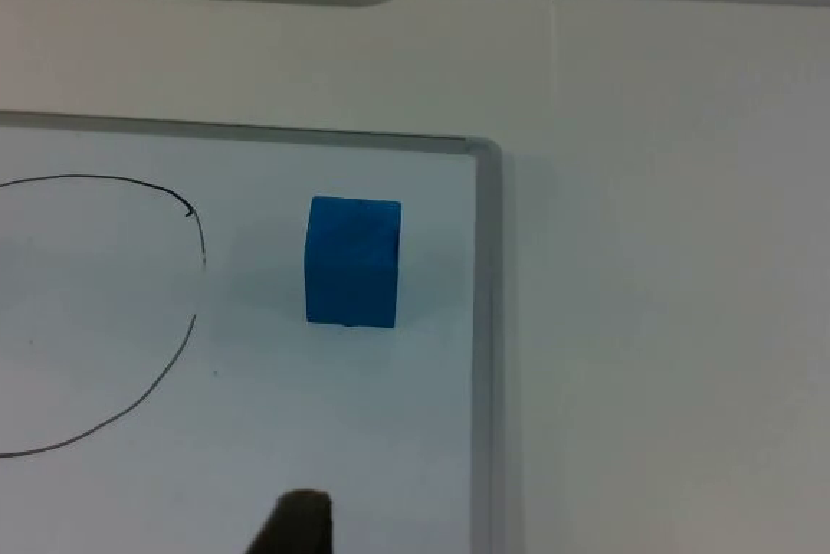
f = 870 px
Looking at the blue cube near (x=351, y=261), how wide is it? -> 48 millimeters
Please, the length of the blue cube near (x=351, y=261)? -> 68 millimeters
